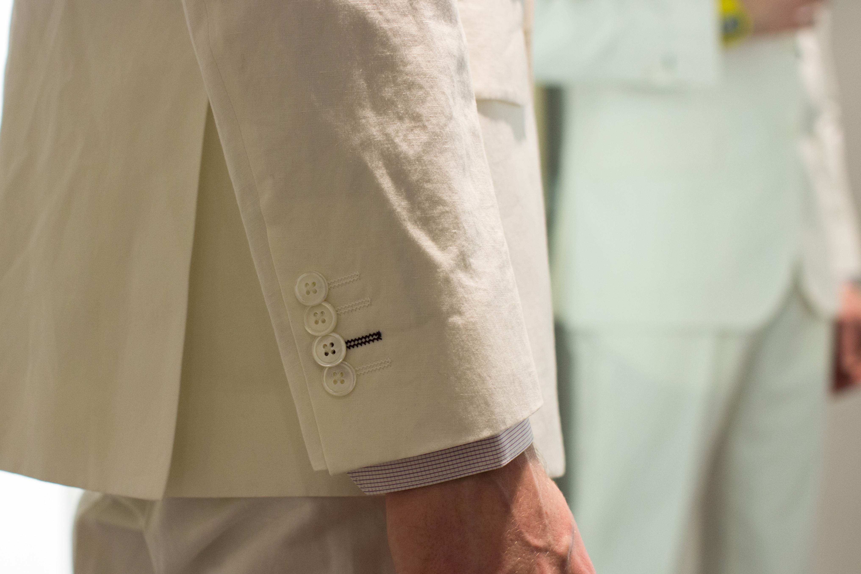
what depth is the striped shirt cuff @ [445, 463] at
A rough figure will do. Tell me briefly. Roughly 48 centimetres.
